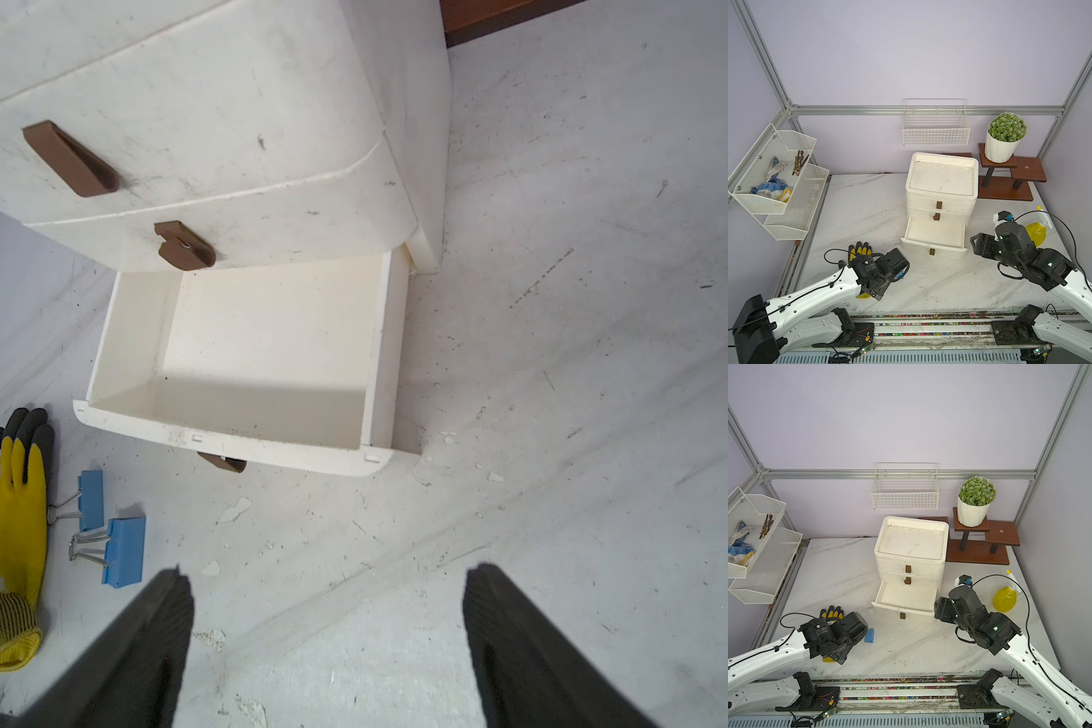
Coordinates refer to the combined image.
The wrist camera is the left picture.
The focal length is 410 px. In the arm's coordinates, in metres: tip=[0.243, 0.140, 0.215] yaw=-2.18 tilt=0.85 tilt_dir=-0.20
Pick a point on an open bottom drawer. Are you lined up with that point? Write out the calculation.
Open bottom drawer: pixel (238, 441)
Spot straight below the gripper: (451, 526)
Offset right in the image ≈ -0.118 m
Offset up in the image ≈ 0.049 m
Image right, in the arm's axes = (cos(yaw), sin(yaw)) = (cos(-2.18), sin(-2.18)) = (-0.572, -0.820)
Image up, in the arm's axes = (-sin(yaw), cos(yaw)) = (0.820, -0.572)
Move = offset right × image right + offset up × image up = -0.118 × (-0.572, -0.820) + 0.049 × (0.820, -0.572) = (0.108, 0.069) m
New position = tip + move = (0.243, 0.140) + (0.108, 0.069) = (0.351, 0.209) m
Length of the move = √(0.108² + 0.069²) = 0.128 m
Lined up (within 0.02 m)? 0.128 ≥ 0.02, so no
